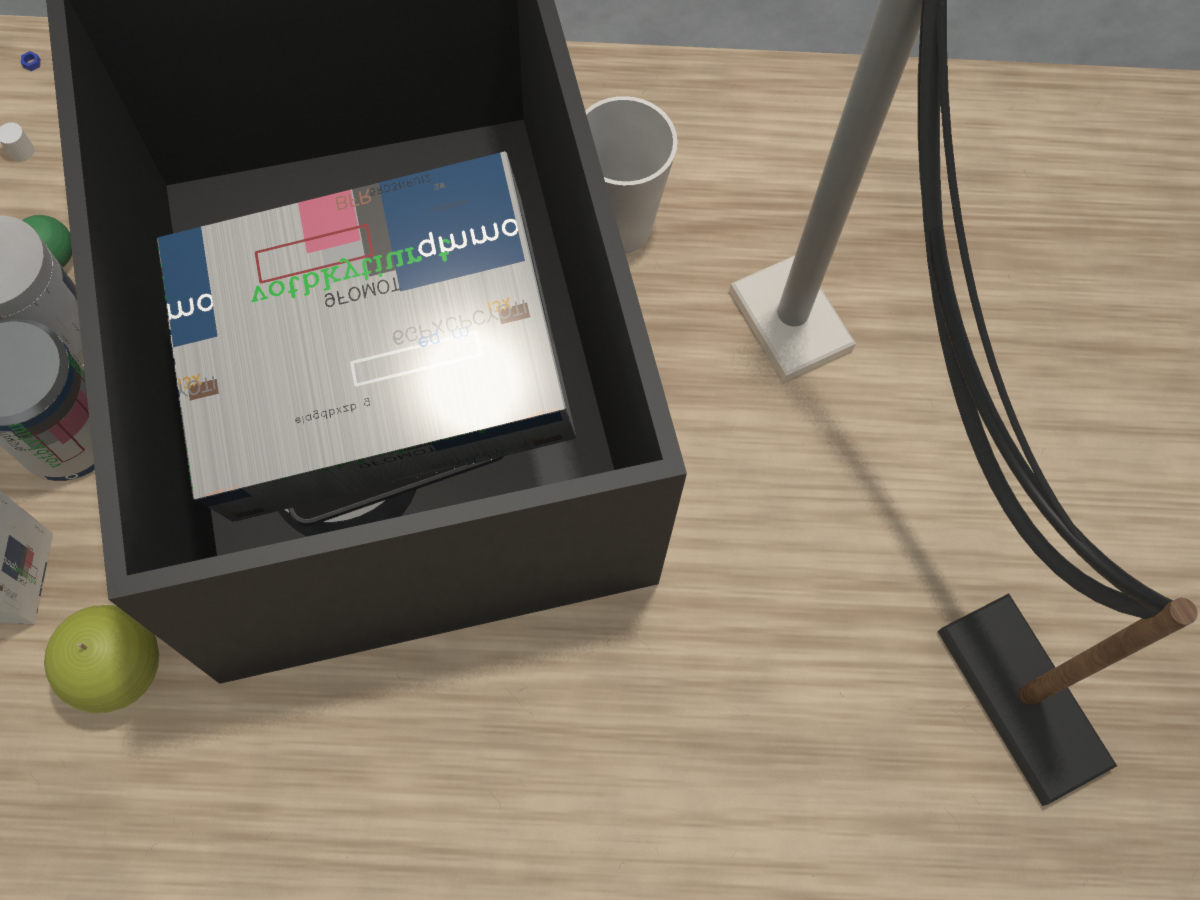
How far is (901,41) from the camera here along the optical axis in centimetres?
63.8

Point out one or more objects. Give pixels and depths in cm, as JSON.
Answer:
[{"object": "cup", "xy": [633, 156], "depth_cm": 93.6}, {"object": "box", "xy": [361, 340], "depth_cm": 72.9}]

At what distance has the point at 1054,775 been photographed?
0.819 m

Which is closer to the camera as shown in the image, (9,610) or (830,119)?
(9,610)

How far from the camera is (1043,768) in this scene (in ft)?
2.691

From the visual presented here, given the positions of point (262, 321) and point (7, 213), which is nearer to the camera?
point (262, 321)

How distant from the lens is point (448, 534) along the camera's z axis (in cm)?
66.9

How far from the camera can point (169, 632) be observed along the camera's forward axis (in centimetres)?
71.1

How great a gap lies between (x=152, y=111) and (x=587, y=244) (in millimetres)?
344

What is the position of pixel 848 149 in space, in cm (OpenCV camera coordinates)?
(14.2, -17.2, 72.7)

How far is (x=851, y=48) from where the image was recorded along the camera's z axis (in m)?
1.461

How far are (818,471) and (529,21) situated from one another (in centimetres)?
36.6

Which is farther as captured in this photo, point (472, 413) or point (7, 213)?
point (7, 213)

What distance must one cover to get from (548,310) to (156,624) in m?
0.380

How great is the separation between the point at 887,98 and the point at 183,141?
524 millimetres

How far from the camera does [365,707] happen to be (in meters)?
0.839

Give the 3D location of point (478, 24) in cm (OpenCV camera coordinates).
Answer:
(-8.5, -29.8, 89.2)

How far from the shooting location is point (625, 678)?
2.788 ft
